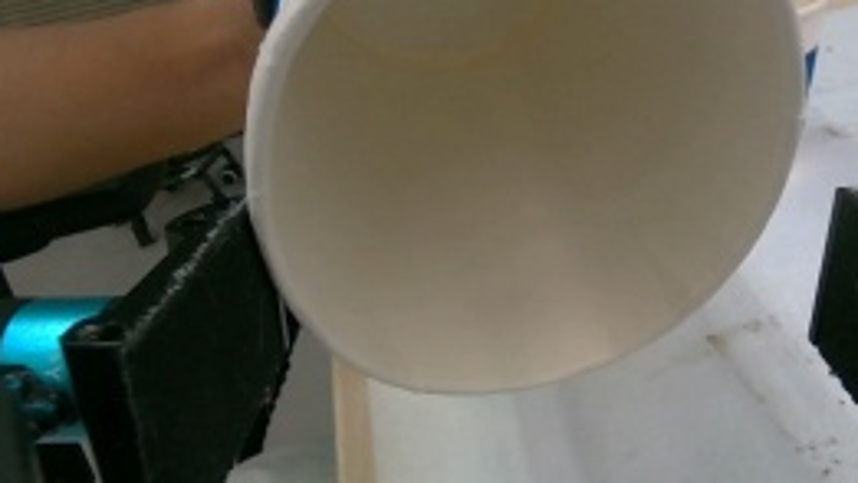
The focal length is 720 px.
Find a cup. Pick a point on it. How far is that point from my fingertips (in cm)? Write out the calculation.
Where the fingertips would meet: at (549, 313), depth ≈ 11.2 cm
Cup: at (524, 116), depth ≈ 15.3 cm
Forward = object depth − fingertip depth = 15.3 − 11.2 = 4.1 cm
Right of the fingertips ≈ -0.2 cm
Down from the fingertips ≈ -4.0 cm
Straight-line distance = √(forward² + right² + down²) = √(4.1² + (-0.2)² + (-4.0)²) = 5.7 cm
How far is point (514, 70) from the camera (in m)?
0.156
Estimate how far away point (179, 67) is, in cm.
33.7
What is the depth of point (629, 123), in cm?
13.1
